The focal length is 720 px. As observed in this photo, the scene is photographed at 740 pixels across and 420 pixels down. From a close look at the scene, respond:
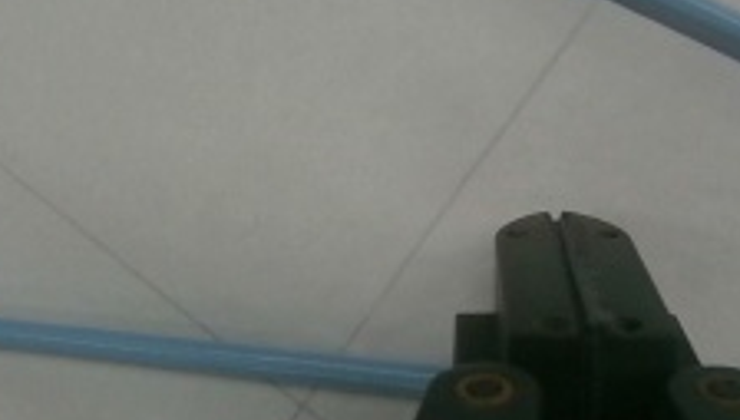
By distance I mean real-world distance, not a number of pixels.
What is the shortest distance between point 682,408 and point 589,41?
0.072 m

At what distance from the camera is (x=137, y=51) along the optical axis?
140 mm

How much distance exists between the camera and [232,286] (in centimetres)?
12.5

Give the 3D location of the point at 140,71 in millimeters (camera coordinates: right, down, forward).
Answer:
(-40, -25, 139)

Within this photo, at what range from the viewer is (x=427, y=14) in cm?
12.6

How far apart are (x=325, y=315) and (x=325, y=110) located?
0.115 ft

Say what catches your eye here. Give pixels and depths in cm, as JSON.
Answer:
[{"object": "straight bar", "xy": [127, 342], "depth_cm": 12.7}]

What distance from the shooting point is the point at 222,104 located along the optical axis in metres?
0.133

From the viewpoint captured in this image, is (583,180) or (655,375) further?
(583,180)

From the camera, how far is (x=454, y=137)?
120mm

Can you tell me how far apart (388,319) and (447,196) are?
2.2 cm

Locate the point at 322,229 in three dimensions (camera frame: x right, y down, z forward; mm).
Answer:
(-7, 3, 122)

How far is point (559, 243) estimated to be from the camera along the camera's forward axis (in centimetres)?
8.9

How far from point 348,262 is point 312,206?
12 millimetres

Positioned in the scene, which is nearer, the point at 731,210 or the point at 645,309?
the point at 645,309

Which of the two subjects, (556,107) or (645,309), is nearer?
(645,309)

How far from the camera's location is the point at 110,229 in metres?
0.133

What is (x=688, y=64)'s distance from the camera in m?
0.111
